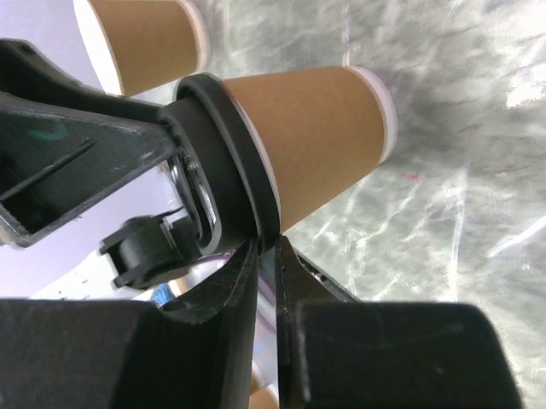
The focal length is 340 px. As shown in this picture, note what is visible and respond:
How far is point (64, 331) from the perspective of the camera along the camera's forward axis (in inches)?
1.27

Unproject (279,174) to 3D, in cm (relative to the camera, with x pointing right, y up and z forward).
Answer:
(0.0, 1.1, 12.9)

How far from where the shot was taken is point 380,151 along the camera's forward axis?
0.167m

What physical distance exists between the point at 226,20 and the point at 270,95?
0.500 feet

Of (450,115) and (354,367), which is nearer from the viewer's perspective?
(354,367)

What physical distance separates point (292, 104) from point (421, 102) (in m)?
0.061

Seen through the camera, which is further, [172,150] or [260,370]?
[260,370]

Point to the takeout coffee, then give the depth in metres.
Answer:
(316, 137), 0.138 metres

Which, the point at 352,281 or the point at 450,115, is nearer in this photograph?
the point at 450,115

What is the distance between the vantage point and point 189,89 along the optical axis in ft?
0.437

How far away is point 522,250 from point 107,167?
183 millimetres

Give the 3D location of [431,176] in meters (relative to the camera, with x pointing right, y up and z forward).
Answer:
(0.074, 0.013, 0.163)

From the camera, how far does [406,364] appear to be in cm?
3.0

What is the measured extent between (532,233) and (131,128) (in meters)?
0.172

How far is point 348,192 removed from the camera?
0.219 m

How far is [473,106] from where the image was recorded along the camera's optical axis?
5.24 inches

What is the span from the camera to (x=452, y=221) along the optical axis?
0.538 feet

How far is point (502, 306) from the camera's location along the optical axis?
0.161m
